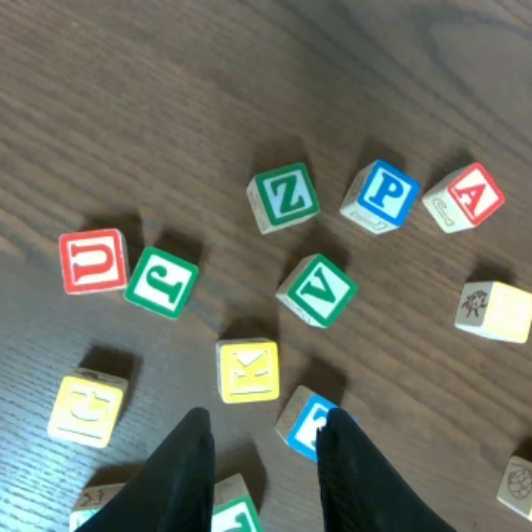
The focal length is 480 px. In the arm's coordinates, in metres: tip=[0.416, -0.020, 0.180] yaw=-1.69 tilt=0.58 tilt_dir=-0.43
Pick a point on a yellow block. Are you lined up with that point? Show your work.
Yellow block: pixel (247, 361)
Where the gripper would land: (194, 354)
Error right in the image ≈ 0.025 m
Error up in the image ≈ -0.001 m
Image right, in the arm's axes = (cos(yaw), sin(yaw)) = (cos(-1.69), sin(-1.69)) = (-0.119, -0.993)
Image up, in the arm's axes = (-sin(yaw), cos(yaw)) = (0.993, -0.119)
Move = error right × image right + error up × image up = 0.025 × (-0.119, -0.993) + (-0.001) × (0.993, -0.119) = (-0.004, -0.025) m
New position = tip + move = (0.416, -0.020) + (-0.004, -0.025) = (0.412, -0.045) m
Length of the move = √((-0.004)² + (-0.025)²) = 0.025 m
Lined up (within 0.02 m)? 0.025 ≥ 0.02, so no
